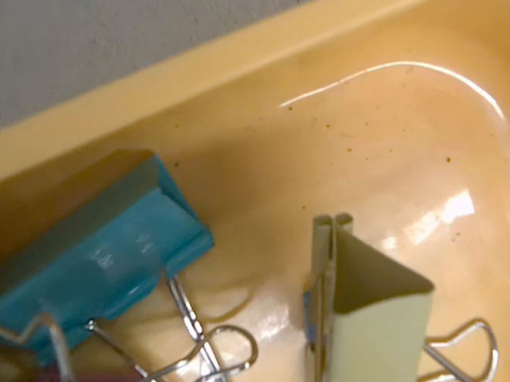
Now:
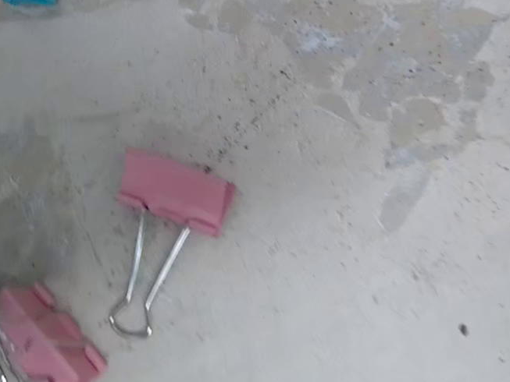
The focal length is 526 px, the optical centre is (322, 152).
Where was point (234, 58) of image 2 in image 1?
out of view
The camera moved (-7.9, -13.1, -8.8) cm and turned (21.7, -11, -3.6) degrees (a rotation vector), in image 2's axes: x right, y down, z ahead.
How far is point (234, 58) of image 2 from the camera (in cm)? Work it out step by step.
In image 1: out of view, so can't triangulate
Depth by eye ≈ 26.4 cm
